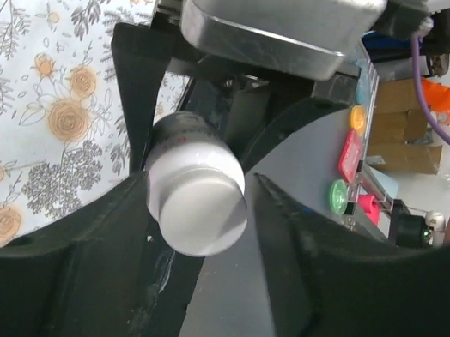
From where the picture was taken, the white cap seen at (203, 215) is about 14.3cm away.
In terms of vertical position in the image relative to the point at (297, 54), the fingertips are further down.
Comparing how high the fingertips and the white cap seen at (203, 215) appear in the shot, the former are higher.
